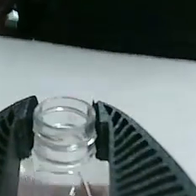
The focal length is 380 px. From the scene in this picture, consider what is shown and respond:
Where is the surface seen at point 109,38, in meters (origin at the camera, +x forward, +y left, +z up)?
(0.689, -0.022, 0.109)

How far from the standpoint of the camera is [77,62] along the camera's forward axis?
452mm

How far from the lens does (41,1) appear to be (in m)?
0.667

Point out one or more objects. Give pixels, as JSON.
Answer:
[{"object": "bottle", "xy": [63, 136]}]

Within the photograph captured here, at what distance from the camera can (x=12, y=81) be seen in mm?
412

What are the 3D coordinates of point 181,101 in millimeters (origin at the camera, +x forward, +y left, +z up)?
(408, -88, -3)

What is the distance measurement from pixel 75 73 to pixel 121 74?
5.4cm

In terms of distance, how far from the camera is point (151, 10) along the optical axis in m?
0.623

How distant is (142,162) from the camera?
106 mm

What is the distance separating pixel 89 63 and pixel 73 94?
61 mm

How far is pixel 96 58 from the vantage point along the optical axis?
460 mm

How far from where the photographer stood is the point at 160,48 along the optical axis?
0.681 meters

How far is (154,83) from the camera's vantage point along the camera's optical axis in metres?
0.430

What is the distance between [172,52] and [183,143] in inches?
13.64
